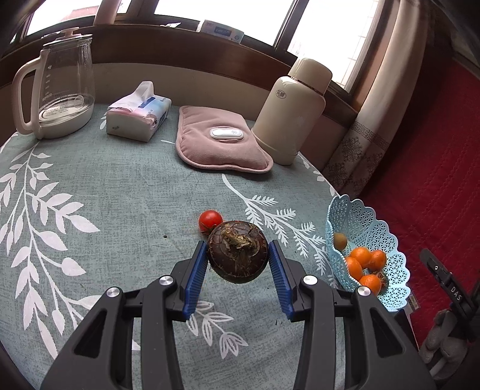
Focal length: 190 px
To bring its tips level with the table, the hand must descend 62 mm.
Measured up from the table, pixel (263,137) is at 30 mm.
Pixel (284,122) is 82 mm above the table.
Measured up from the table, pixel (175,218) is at 0 mm.
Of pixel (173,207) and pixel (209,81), pixel (173,207) is lower.
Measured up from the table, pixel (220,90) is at 52 mm.
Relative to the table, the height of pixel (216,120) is 39 mm.
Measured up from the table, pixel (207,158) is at 15 mm.
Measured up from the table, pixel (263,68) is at 168 mm.
